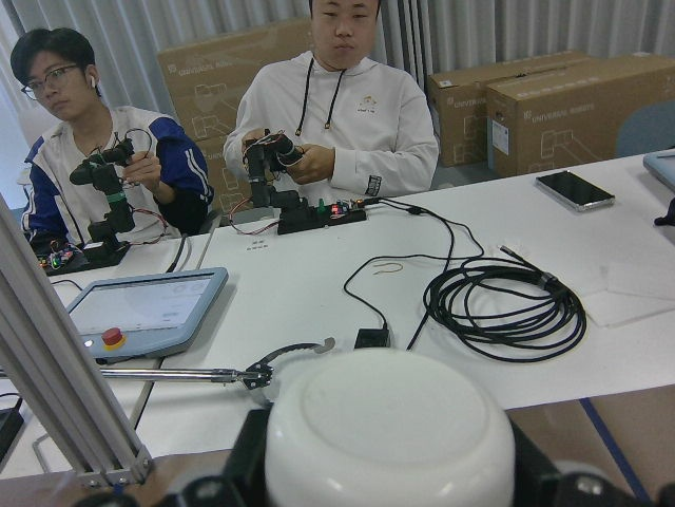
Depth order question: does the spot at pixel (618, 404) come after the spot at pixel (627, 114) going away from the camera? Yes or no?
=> no
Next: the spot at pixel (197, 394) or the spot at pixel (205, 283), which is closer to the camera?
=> the spot at pixel (197, 394)
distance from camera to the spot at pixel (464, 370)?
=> about 0.657 m
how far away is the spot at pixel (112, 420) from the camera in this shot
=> about 0.458 m
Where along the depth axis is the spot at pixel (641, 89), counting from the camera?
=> about 2.425 m
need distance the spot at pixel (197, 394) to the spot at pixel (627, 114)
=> about 2.595 m
